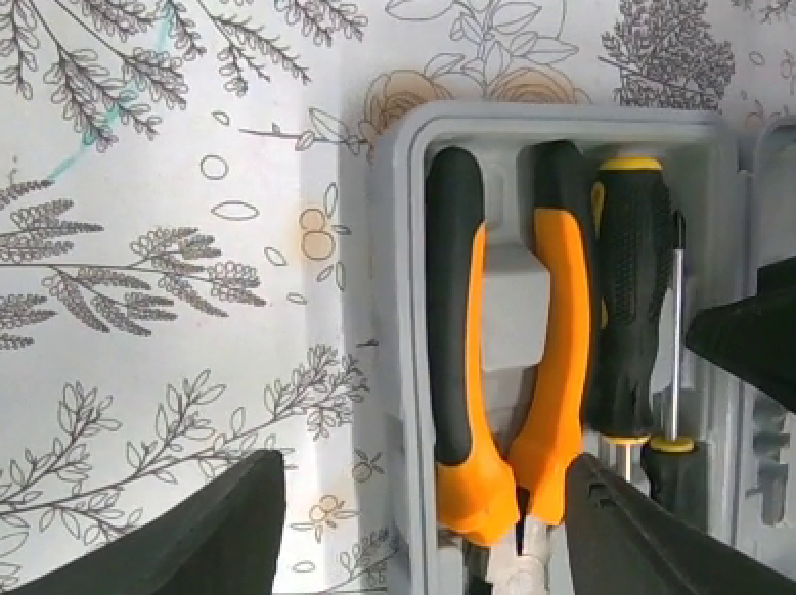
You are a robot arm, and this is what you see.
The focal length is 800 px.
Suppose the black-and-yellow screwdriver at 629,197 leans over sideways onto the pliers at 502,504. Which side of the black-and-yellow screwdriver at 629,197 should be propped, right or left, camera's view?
left
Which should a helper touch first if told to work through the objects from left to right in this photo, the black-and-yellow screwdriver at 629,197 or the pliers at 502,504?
the pliers
